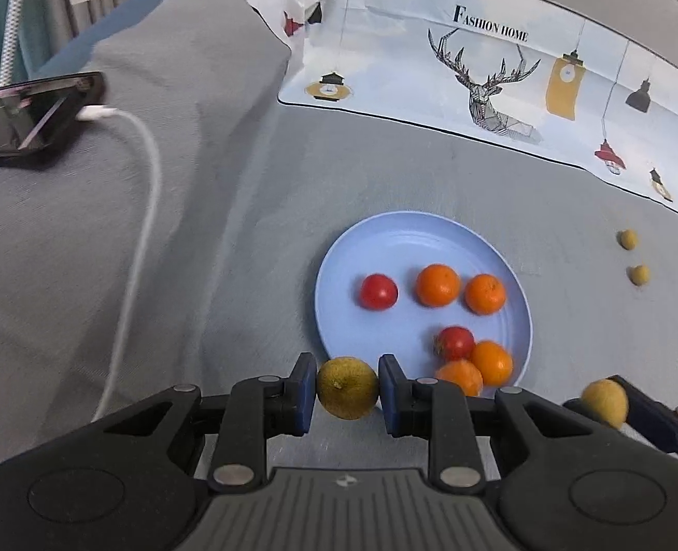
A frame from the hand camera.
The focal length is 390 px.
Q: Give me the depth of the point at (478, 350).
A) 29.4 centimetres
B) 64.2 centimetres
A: A
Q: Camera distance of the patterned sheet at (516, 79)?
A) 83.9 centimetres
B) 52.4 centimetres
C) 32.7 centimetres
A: B
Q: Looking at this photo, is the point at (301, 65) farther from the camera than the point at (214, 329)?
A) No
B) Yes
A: B
